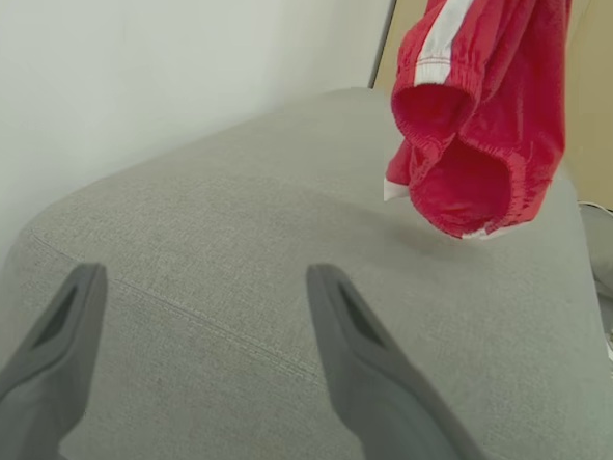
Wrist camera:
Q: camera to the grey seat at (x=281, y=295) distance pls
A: 0.394 meters
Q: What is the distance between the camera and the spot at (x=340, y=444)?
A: 0.348 meters
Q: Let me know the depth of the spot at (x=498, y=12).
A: 0.331 meters
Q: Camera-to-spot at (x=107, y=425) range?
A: 0.411 meters
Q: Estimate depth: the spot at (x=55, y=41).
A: 0.504 meters
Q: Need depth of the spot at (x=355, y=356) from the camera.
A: 0.085 meters
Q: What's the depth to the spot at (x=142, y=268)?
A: 0.405 meters
